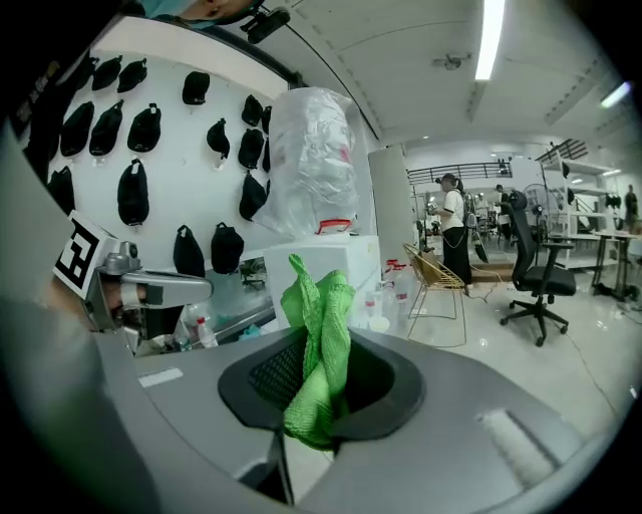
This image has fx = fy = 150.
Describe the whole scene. A green cloth hangs in front of a gripper's dark, open-topped part, with a white wall of hanging black bags or pouches on the left. Beside the wall is a large object wrapped in clear plastic. On the right, a bright, open room holds chairs, shelves and a standing person in a white top.
Give the 3D distance separating the surface at x=201, y=238 and the surface at x=208, y=170. Answer in m. 0.35 m
ok so the green cloth located at x=317, y=346 and the surface at x=377, y=141, which one is further away from the camera in this shot the surface at x=377, y=141
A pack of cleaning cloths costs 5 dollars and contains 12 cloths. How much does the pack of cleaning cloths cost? The pack of cleaning cloths costs 5 dollars.
which is nearer, the surface at x=386, y=238 or the surface at x=262, y=149 the surface at x=262, y=149
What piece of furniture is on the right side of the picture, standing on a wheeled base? A black office chair
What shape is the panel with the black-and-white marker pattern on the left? Square
